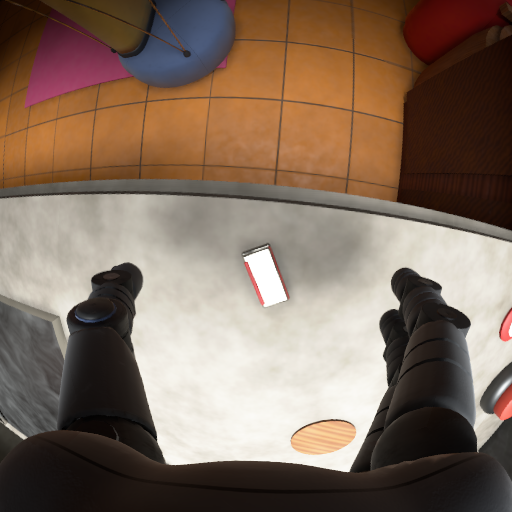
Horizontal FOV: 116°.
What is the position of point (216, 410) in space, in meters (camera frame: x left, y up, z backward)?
(0.055, -0.215, -0.303)

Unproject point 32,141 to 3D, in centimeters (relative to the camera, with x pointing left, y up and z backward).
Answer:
(141.0, 72.2, -103.0)

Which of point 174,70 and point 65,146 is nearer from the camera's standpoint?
point 174,70

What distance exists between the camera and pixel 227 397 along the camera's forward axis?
0.963 feet

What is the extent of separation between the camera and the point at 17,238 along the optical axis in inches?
9.87

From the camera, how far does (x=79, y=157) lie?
1.06m

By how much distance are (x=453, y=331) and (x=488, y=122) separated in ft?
2.55

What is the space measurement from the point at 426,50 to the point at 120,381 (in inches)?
56.95

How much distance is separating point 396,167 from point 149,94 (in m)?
1.22

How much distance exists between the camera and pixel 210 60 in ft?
2.67

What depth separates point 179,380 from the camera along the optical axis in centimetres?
29.0

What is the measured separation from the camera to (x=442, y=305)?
8.6 cm

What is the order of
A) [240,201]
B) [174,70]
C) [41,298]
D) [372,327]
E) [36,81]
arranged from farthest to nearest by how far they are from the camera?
[36,81] > [174,70] > [41,298] > [372,327] > [240,201]

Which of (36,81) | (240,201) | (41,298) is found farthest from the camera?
(36,81)

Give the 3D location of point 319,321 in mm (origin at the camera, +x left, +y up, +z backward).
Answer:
(-67, -69, -253)

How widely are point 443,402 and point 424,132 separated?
42.51 inches

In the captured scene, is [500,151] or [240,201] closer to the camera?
[240,201]

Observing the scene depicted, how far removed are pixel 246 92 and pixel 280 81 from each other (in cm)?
15.9

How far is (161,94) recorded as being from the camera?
96.1 centimetres

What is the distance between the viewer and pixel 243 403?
295mm

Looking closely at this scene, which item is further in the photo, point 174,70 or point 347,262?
point 174,70

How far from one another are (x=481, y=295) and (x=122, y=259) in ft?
1.45

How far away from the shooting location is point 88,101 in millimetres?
967
